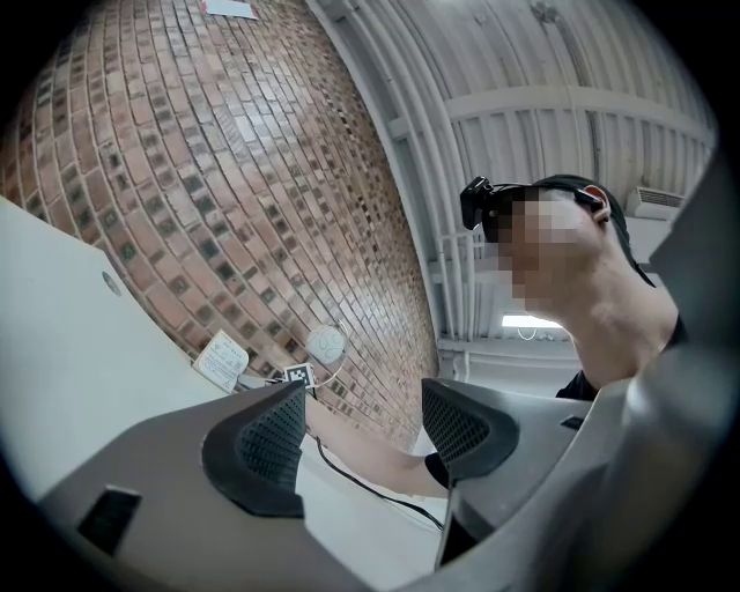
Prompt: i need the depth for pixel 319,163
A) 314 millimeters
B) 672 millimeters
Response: B

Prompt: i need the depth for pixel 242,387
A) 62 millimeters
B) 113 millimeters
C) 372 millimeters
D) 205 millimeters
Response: C

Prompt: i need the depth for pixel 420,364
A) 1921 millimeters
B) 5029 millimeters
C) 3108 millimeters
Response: A

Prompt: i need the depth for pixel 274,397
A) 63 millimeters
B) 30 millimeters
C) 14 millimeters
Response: A

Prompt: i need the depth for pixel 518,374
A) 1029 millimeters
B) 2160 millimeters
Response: B

